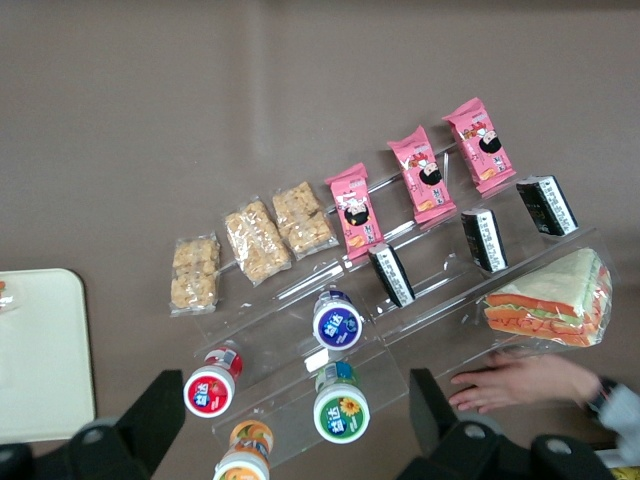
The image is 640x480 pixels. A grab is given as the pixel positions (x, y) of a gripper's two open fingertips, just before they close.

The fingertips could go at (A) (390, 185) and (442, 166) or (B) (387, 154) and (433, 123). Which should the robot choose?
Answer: A

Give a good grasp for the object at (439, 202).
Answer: [[393, 197], [441, 163]]

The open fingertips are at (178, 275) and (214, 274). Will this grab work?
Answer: No

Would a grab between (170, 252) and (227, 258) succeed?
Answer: Yes

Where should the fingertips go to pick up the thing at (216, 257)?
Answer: [[167, 276], [225, 273]]

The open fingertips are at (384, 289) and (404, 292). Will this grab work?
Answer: No

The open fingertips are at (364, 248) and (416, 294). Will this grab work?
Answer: Yes

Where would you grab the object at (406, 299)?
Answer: [[370, 282], [407, 263]]

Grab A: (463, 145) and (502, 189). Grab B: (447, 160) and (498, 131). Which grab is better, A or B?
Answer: B

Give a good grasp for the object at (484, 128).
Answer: [[449, 168], [501, 136]]

